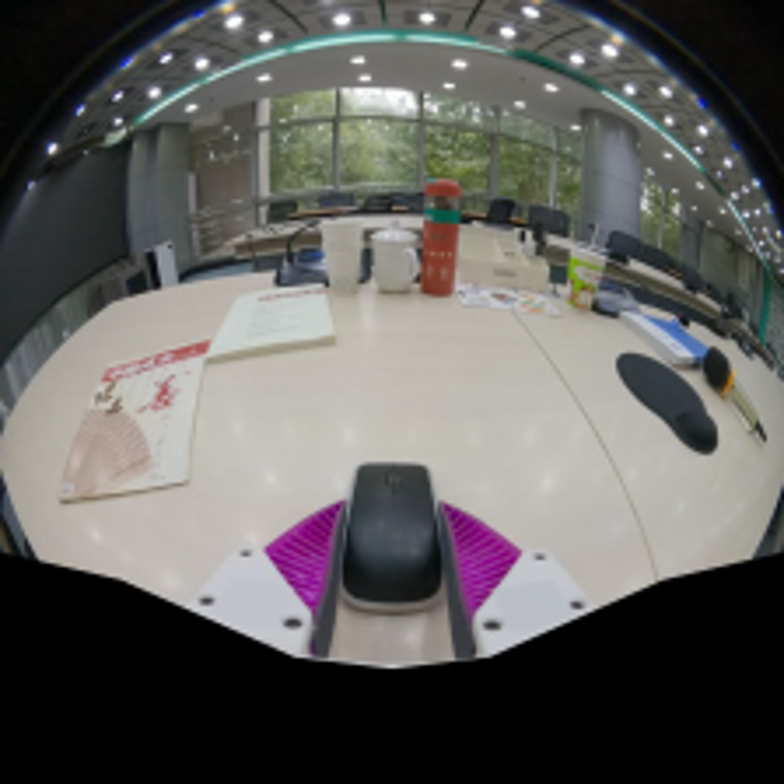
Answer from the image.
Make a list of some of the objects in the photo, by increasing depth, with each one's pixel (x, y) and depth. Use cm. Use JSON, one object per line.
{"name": "white paper booklet", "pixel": [267, 320], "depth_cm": 43.9}
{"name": "red bottle", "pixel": [442, 197], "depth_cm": 45.0}
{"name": "white lidded mug", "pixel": [341, 239], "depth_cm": 48.9}
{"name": "white lidded mug", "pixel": [393, 250], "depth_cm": 49.6}
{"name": "white paper booklet", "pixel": [526, 302], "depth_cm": 55.8}
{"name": "beige box", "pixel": [488, 257], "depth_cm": 62.9}

